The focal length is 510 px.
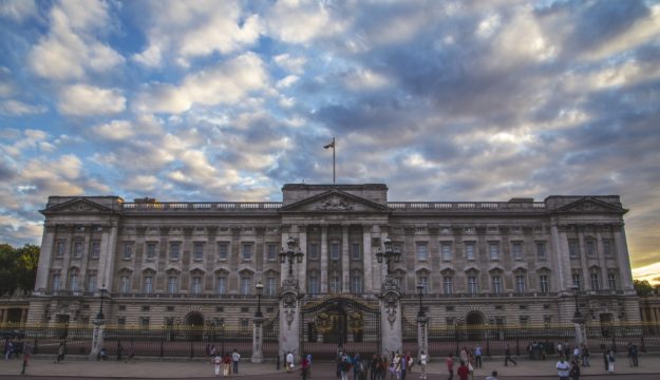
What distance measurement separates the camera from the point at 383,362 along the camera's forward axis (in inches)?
971

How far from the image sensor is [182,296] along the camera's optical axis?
2430 inches

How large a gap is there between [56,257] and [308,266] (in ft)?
102

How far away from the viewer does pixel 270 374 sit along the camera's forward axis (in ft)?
95.8

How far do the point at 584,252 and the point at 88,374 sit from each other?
181ft

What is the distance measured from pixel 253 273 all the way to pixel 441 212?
80.2 feet

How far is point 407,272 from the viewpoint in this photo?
62.1m

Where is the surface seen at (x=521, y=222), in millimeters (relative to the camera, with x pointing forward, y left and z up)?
(63594, -23834, -4016)

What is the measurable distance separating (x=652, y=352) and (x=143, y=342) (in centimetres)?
4216

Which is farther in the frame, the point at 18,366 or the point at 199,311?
the point at 199,311

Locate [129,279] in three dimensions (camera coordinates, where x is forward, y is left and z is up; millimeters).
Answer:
(62969, 24774, -11018)

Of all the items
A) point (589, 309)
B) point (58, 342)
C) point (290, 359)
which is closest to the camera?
point (290, 359)

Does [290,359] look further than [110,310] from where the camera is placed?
No

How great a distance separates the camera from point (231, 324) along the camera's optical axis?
60750mm

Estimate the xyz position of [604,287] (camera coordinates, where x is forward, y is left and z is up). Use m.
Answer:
(60.66, -32.66, -11.62)

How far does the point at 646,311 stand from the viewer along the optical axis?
2763 inches

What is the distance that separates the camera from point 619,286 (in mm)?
61062

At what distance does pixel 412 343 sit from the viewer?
4603cm

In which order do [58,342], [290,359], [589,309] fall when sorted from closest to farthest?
[290,359]
[58,342]
[589,309]

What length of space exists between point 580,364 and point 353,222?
3245 cm

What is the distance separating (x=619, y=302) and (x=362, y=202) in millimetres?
32122

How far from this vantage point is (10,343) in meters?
36.9
